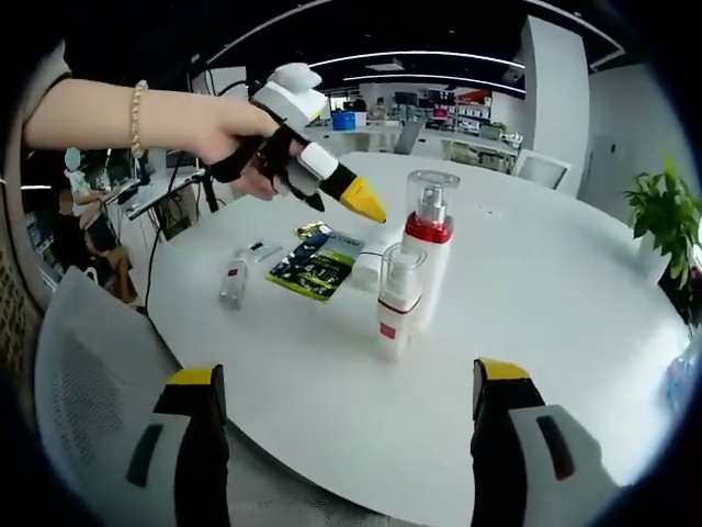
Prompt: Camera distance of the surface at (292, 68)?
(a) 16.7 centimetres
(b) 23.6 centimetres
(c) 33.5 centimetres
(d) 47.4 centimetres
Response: a

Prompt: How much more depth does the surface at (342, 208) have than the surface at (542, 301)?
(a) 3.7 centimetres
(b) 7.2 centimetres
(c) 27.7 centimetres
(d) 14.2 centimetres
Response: c

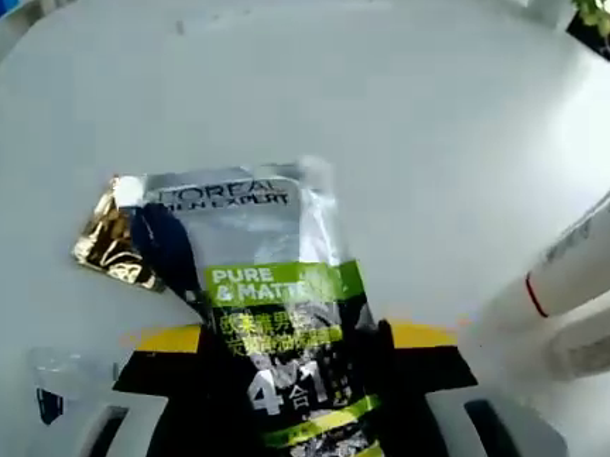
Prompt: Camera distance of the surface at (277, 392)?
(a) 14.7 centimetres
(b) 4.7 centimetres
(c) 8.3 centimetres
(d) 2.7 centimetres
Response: c

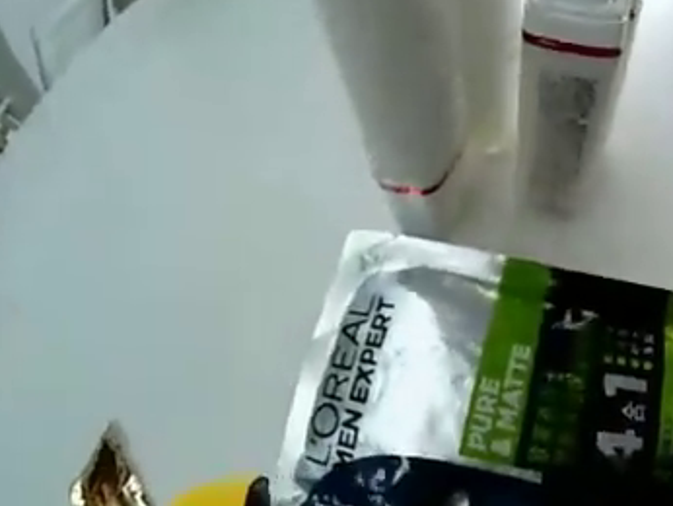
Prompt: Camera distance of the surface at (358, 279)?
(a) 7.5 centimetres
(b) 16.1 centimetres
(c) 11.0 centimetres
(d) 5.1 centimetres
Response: b

